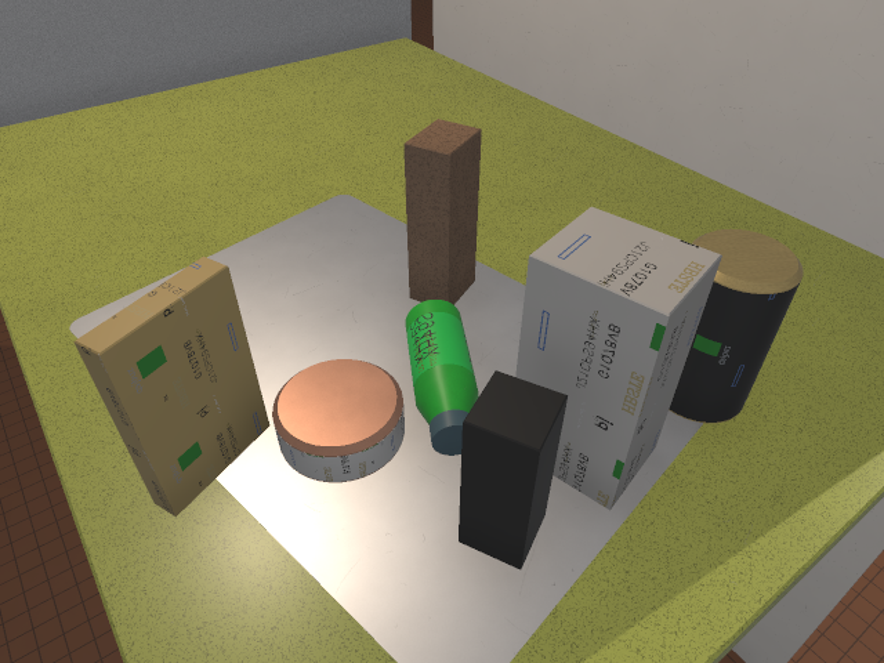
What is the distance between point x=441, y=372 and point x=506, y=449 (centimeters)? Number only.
13
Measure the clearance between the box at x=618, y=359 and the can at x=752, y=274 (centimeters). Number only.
3
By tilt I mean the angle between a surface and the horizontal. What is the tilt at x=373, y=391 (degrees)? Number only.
0
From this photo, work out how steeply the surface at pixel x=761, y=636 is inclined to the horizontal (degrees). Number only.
90
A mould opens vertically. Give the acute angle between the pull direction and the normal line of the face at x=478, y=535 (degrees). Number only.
90
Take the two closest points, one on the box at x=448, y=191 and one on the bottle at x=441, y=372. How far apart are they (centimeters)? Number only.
4
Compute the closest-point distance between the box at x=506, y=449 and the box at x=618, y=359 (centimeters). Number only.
3
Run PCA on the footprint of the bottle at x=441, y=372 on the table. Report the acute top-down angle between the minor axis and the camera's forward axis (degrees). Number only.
83
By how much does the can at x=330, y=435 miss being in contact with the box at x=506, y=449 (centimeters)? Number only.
6
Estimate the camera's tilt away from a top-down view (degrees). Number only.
49
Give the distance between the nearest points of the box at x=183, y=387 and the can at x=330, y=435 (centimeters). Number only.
1
